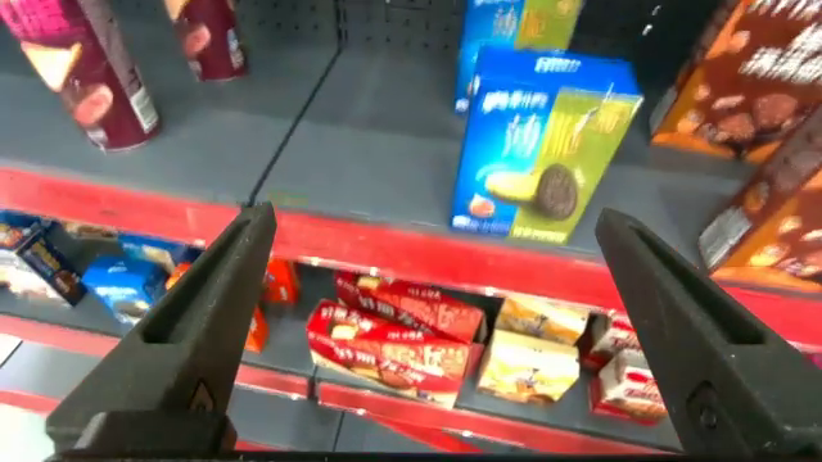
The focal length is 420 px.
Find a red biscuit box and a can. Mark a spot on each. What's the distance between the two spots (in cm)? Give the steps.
Red biscuit box: at (412, 361), depth ≈ 58.3 cm
Can: at (64, 30), depth ≈ 31.1 cm
Offset across the image ≈ 42.2 cm
Depth offset = 58.3 - 31.1 = 27.2 cm
Straight-line distance = √(offset across the image² + depth offset²) = √(42.2² + 27.2²) = 50.2 cm
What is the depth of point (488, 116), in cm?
25.7
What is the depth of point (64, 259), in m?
0.71
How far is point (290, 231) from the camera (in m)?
0.35
